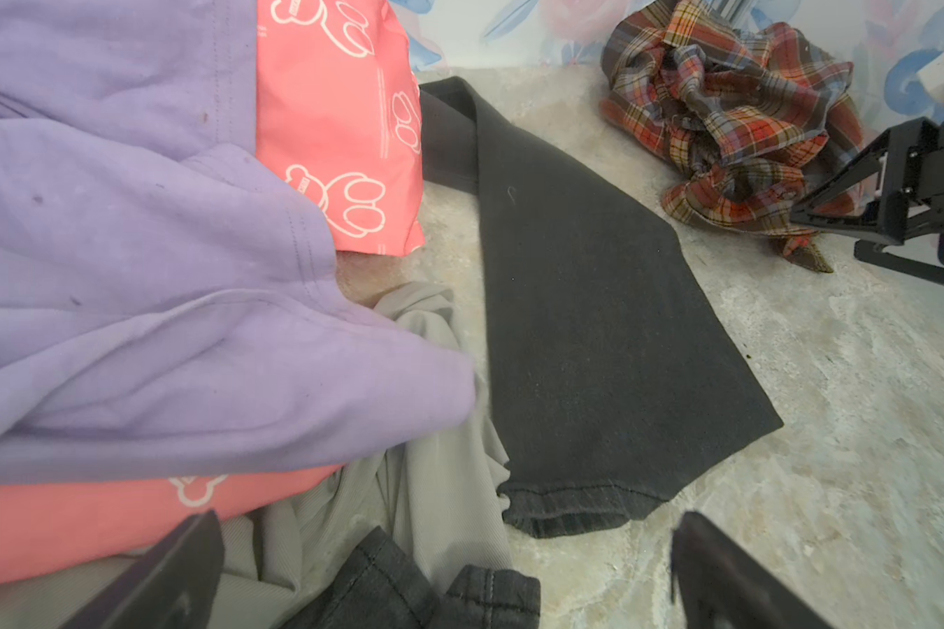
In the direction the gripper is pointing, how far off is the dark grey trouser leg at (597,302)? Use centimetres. Looks like 24.5 cm.
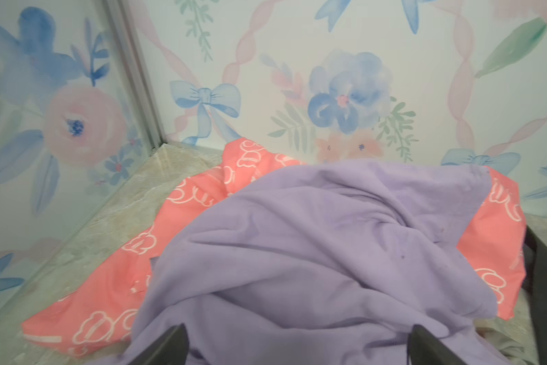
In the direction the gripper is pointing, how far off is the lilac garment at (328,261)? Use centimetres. Looks like 8.8 cm.
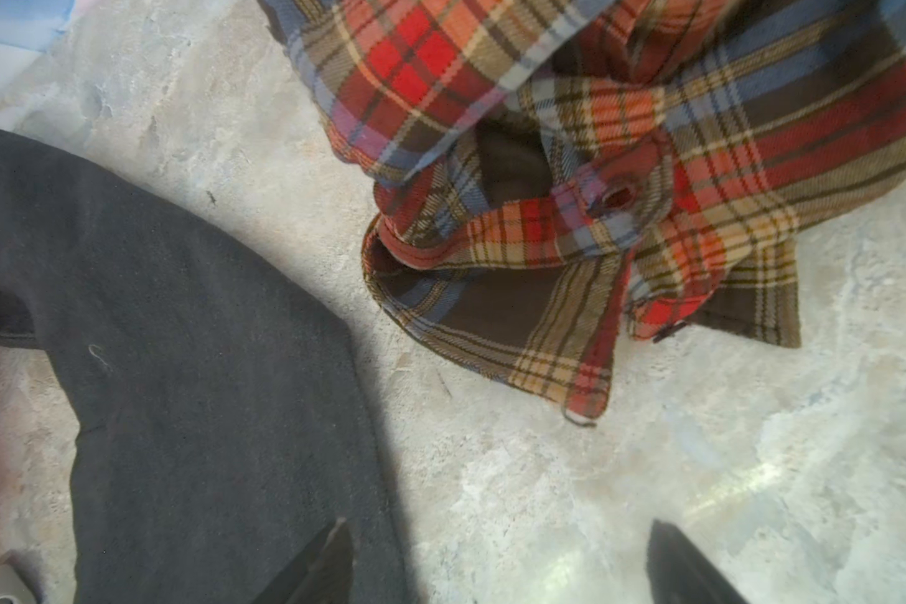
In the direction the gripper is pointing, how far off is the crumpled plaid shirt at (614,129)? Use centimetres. Looks like 6.6 cm.
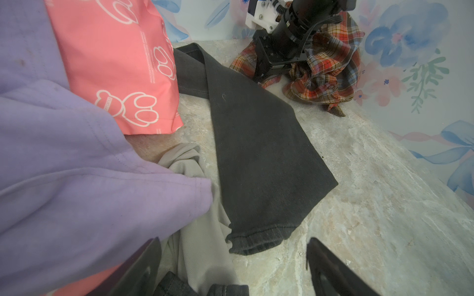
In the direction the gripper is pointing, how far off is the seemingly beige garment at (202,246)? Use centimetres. Looks like 5.9 cm.
